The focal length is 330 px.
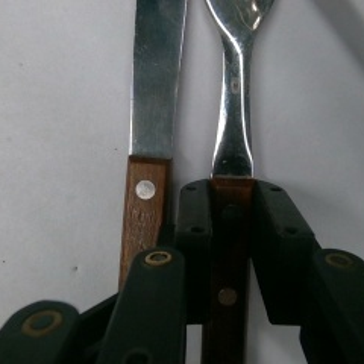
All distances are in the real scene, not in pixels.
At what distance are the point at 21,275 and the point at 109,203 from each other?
0.133ft

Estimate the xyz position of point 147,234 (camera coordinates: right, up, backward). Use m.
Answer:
(-0.009, -0.014, -0.086)

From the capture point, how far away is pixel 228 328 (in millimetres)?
85

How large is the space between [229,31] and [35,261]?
0.318 ft

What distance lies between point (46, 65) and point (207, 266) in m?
0.076

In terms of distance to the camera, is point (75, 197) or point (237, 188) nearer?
point (237, 188)

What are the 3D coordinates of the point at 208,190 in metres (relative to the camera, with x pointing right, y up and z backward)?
(0.007, -0.002, -0.085)

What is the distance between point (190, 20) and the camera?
96 mm

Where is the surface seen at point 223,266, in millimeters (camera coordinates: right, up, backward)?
(11, -22, -85)

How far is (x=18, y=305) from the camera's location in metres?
0.117

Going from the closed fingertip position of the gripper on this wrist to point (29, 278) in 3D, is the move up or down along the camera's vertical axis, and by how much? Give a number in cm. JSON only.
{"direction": "down", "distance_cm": 2.6}

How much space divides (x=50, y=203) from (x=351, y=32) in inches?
4.20

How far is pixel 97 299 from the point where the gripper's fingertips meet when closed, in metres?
0.055

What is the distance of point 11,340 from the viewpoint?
5.3 centimetres

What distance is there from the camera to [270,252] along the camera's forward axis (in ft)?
0.233

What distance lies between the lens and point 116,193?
0.108m

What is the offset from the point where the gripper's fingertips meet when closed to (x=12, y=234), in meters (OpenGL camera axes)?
(-0.070, -0.011, 0.000)

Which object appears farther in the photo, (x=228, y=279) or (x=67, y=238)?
(x=67, y=238)

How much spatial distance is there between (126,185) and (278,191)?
0.045 meters

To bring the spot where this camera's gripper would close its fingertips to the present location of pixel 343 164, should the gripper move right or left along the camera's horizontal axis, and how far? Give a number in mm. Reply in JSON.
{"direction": "right", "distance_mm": 37}

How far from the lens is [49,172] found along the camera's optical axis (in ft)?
0.352

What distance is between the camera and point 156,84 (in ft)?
0.319

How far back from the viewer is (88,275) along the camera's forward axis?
0.370ft
